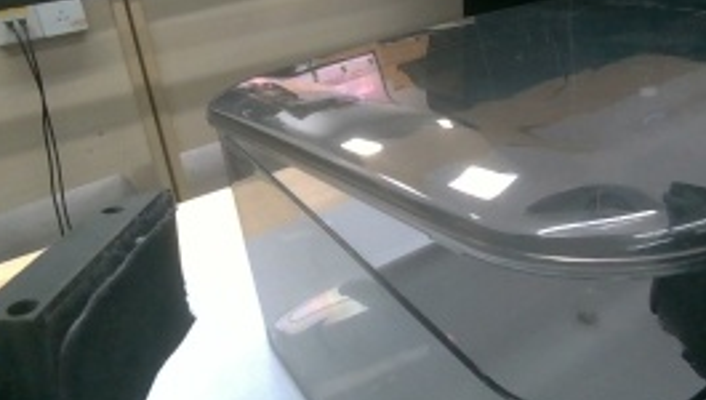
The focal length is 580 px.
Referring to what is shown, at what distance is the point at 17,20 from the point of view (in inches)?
43.51

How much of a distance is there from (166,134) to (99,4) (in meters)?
0.339

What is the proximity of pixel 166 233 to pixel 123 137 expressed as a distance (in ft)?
4.457

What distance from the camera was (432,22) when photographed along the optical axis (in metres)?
1.701

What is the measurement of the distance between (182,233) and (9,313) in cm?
27.7

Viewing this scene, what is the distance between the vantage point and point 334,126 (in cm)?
16.3

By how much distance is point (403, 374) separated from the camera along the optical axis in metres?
0.115

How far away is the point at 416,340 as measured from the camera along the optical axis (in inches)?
3.98

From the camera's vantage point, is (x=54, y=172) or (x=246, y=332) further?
(x=54, y=172)

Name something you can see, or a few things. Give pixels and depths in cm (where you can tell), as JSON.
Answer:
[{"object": "smoky transparent lid", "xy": [624, 116]}, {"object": "wall socket", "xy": [43, 22], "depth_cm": 113.4}]

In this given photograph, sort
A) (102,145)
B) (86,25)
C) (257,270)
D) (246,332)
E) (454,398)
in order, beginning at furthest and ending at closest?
(102,145), (86,25), (246,332), (257,270), (454,398)

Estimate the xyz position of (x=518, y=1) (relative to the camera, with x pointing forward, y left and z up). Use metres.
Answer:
(1.338, -0.388, 0.467)

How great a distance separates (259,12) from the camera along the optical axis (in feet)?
4.656

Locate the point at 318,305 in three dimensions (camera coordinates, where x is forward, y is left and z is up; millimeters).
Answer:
(172, 10, -31)

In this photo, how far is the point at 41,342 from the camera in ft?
0.215

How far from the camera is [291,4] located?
1452 millimetres

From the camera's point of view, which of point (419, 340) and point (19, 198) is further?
point (19, 198)
